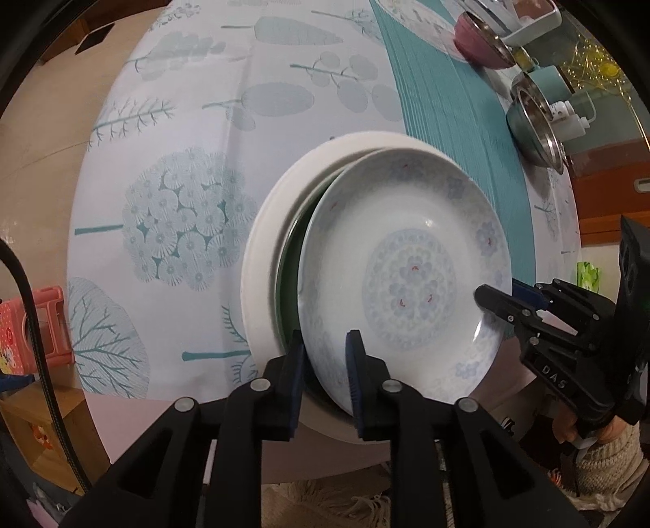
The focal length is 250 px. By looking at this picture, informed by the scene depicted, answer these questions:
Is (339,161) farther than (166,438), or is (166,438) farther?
(339,161)

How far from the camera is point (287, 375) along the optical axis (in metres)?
0.09

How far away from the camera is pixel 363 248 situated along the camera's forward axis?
144 millimetres

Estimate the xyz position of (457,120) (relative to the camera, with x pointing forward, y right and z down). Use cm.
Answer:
(20.7, 14.7, -17.2)

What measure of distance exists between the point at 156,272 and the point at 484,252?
8.96 inches

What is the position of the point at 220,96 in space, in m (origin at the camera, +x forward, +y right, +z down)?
(0.135, -0.074, -0.129)

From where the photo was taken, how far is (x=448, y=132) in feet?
0.66

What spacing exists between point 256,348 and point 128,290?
8.8 centimetres

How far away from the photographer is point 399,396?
72mm

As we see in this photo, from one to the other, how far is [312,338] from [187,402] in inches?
2.58

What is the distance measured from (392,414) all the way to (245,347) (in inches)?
3.73

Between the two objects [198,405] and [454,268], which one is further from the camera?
[454,268]

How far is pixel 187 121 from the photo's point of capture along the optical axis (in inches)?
5.04

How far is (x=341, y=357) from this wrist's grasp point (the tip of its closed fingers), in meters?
0.01

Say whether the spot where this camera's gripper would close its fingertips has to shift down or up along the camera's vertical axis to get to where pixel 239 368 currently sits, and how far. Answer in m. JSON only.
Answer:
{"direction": "down", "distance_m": 0.020}

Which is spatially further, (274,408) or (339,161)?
(339,161)

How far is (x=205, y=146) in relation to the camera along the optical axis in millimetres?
133

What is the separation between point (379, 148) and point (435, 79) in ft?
0.59

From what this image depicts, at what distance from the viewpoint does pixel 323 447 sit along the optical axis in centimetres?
14.8

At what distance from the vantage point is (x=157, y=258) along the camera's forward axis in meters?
0.12

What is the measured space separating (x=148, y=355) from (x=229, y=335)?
0.06m

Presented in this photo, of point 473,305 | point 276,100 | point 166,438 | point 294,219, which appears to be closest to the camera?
point 166,438

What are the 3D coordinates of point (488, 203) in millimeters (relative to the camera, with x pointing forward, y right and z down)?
(153, 123, -54)

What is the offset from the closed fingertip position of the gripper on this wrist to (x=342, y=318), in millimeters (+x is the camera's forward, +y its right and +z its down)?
(6, 10, -11)

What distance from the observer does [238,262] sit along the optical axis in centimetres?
13.7

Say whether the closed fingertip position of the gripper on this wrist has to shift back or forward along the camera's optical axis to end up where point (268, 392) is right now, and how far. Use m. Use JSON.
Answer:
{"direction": "back", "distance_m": 0.057}

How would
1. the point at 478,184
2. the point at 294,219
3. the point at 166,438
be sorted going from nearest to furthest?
the point at 166,438 → the point at 294,219 → the point at 478,184
